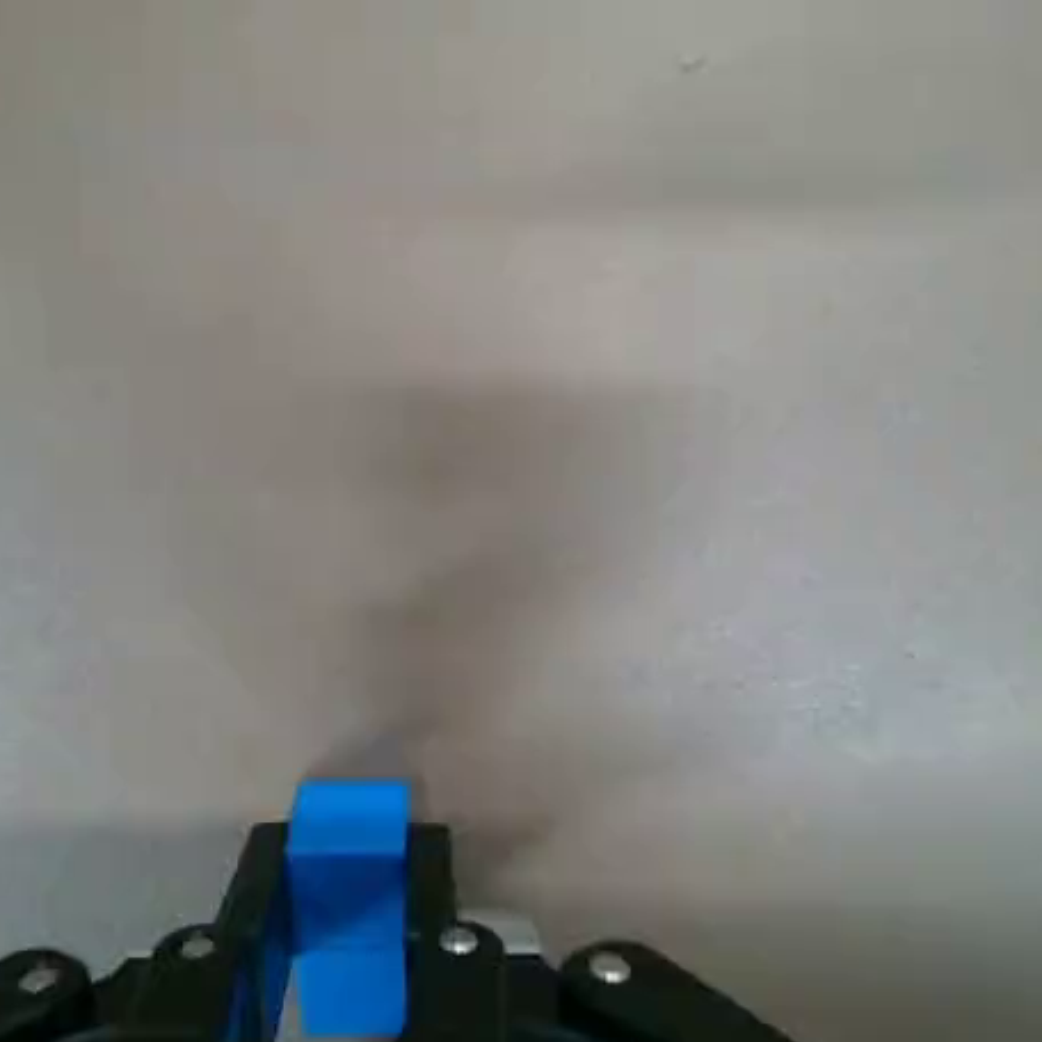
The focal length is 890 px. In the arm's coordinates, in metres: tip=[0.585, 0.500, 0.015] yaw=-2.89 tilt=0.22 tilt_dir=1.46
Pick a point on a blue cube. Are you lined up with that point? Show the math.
Blue cube: at (350, 880)
Where the gripper would land: (356, 862)
Offset right in the image ≈ 0.002 m
Offset up in the image ≈ 0.012 m, after correcting for the viewing angle (in raw pixels, the point is below the landing spot)
Image right, in the arm's axes = (cos(yaw), sin(yaw)) = (cos(-2.89), sin(-2.89)) = (-0.969, -0.249)
Image up, in the arm's axes = (-sin(yaw), cos(yaw)) = (0.249, -0.969)
Move = offset right · image right + offset up · image up = 0.002 · (-0.969, -0.249) + 0.012 · (0.249, -0.969) = (0.001, -0.012) m
New position = tip + move = (0.585, 0.500) + (0.001, -0.012) = (0.586, 0.488) m
Length of the move = √(0.001² + (-0.012)²) = 0.012 m
Lined up (within 0.02 m)? 0.012 < 0.02, so yes
